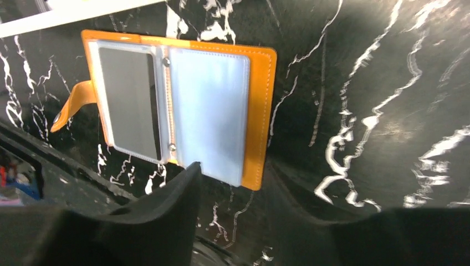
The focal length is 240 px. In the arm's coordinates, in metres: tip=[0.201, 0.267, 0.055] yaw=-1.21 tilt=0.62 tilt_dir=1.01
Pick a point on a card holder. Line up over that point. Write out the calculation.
Card holder: at (182, 91)
Spot straight below the gripper: (245, 151)
Offset right in the picture: about -0.048 m
Offset up in the picture: about 0.039 m
Picture right, in the arm's axes = (cos(yaw), sin(yaw)) = (cos(-1.21), sin(-1.21)) = (0.353, -0.936)
Picture up, in the arm's axes = (-sin(yaw), cos(yaw)) = (0.936, 0.353)
Move = offset right * picture right + offset up * picture up = -0.048 * (0.353, -0.936) + 0.039 * (0.936, 0.353) = (0.020, 0.059) m
Target = tip + move = (0.201, 0.267) + (0.020, 0.059) = (0.221, 0.326) m
Distance to move = sqrt(0.020^2 + 0.059^2) = 0.062 m
Lined up already (within 0.02 m)? 0.062 >= 0.02, so no
